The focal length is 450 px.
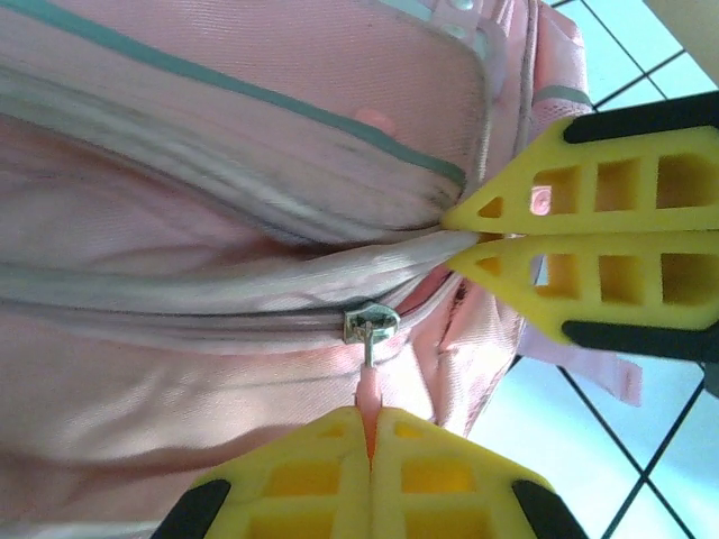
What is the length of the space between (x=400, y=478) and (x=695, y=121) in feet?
0.279

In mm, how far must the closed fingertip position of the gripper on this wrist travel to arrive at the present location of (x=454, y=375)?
69

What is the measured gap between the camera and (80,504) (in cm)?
11.5

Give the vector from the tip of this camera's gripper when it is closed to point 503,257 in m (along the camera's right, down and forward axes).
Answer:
(0.034, -0.038, 0.012)

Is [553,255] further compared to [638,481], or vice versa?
[638,481]

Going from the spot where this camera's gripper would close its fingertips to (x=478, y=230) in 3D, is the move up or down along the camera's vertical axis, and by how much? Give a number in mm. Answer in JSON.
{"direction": "up", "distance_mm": 44}

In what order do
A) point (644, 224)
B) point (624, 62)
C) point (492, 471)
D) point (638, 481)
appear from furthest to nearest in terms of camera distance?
point (624, 62), point (638, 481), point (644, 224), point (492, 471)

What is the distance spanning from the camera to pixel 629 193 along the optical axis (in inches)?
3.61

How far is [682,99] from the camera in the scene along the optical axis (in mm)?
85

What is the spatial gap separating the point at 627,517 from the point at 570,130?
0.245m

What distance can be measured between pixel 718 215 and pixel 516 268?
0.039 meters

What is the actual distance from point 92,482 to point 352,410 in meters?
0.080

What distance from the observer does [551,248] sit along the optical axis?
0.327ft

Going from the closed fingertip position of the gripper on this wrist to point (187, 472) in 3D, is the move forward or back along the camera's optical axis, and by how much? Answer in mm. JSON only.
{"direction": "forward", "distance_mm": 33}

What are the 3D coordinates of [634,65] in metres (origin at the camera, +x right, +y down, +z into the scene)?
(0.260, -0.194, 0.414)

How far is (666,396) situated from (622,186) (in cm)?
25.7

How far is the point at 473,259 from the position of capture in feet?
0.363

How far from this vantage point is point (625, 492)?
24.9 cm

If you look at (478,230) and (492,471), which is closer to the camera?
(492,471)

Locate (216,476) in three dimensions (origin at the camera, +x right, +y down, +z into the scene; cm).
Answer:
(-2.1, 3.0, 6.5)

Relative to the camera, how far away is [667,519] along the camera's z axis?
0.826ft

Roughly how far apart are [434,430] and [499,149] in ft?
0.491

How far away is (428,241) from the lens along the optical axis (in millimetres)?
114

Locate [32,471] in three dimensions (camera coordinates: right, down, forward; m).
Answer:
(-0.083, 0.051, 0.112)

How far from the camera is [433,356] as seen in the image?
156mm

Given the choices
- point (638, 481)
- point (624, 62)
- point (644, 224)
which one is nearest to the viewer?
point (644, 224)
